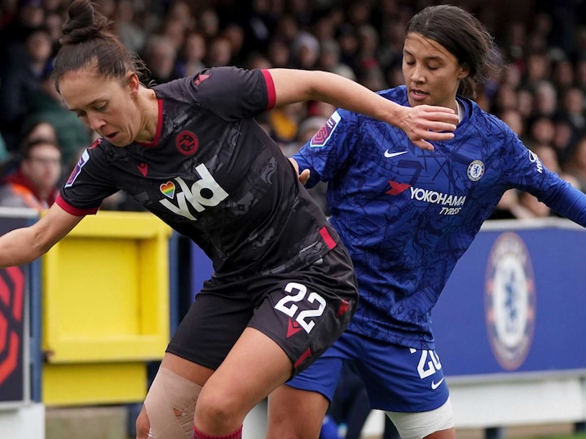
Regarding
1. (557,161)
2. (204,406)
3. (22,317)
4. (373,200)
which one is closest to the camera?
(204,406)

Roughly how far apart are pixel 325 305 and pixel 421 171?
3.95ft

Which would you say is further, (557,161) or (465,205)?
(557,161)

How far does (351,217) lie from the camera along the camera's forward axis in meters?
9.88

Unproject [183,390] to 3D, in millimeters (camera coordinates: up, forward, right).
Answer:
(-651, 9075, -418)

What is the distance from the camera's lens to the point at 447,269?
33.3 ft

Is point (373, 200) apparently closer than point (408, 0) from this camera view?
Yes

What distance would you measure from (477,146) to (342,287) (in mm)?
1231

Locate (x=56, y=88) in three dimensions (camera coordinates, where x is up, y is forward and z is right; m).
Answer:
(0.47, 8.48, -0.84)

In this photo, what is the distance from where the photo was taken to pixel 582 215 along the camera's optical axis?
1006cm

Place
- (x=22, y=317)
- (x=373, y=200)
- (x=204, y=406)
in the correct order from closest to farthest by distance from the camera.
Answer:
(x=204, y=406) → (x=373, y=200) → (x=22, y=317)

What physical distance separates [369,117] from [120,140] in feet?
5.43

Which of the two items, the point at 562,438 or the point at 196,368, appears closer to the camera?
the point at 196,368

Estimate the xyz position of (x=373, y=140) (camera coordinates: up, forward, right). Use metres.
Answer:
(0.32, 9.71, 0.33)

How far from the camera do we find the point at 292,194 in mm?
8828

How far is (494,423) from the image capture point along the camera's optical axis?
61.9 ft

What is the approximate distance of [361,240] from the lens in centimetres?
978

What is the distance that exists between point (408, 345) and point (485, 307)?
8.61 metres

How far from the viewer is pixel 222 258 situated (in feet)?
29.4

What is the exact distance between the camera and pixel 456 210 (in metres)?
9.83

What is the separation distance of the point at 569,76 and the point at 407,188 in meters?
22.3

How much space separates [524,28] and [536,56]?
487 cm

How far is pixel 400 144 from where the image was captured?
968 centimetres
